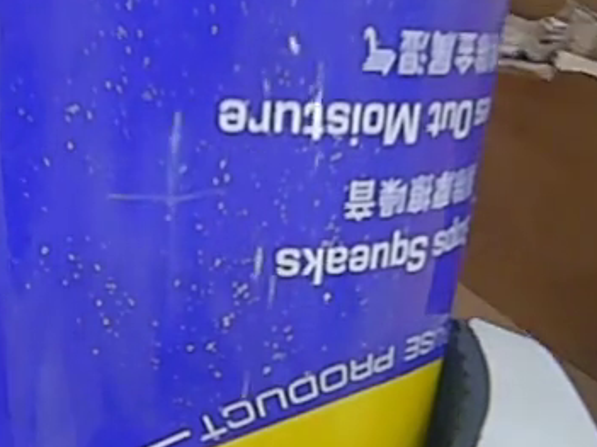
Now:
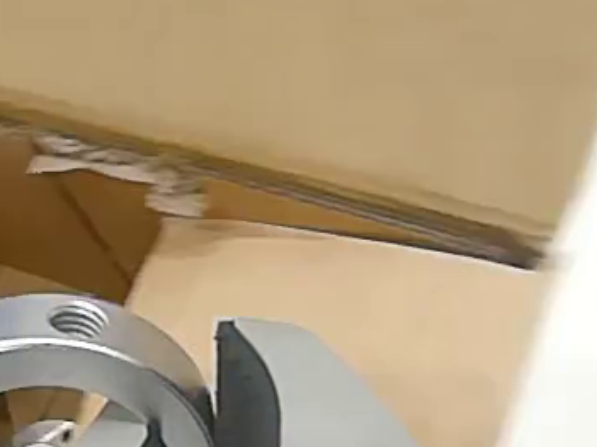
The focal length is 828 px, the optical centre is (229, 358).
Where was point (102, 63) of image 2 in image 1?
out of view
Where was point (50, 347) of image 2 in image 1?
moved
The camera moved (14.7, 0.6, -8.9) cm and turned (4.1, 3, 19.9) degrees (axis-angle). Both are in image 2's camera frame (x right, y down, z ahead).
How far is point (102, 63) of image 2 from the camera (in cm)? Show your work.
Same point in image 1: out of view, so can't triangulate
Depth ≈ 23.8 cm
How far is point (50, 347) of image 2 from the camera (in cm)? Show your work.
Same point in image 1: it moved, so can't triangulate
Depth ≈ 12.7 cm
